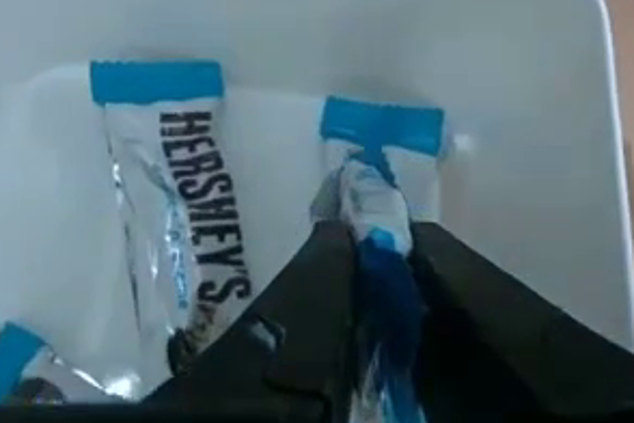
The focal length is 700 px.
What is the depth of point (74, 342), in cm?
16.0
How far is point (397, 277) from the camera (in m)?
0.10
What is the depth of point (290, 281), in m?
0.08
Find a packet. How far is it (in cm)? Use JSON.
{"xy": [160, 98], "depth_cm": 17.6}
